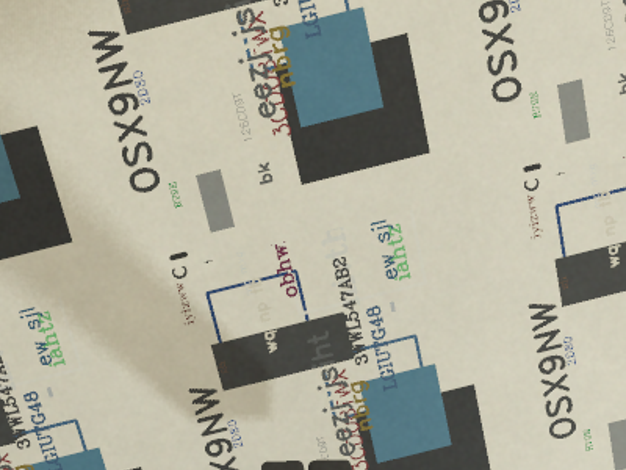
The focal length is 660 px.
Quick one: depth of the point at [404, 307] in cm? Just the number. -> 14.9
Next, the distance between the point at [529, 379] and the point at [404, 307]. (Unit: cm) Just the number. -> 3.5
Quick one: depth of the point at [529, 379] in cm? Just the number. -> 15.5
need distance the point at [199, 146] to the point at [216, 86]
(Unit: cm) Just the number. -> 1.3
Find the depth of the point at [199, 146]. (Unit: cm) Just the number. -> 13.9
Is the separation between the point at [216, 86] and the camera under 8 centimeters? Write 1 for yes and 0 for no. -> 0
Range to the point at [155, 55] in cm? Just the number. -> 13.5
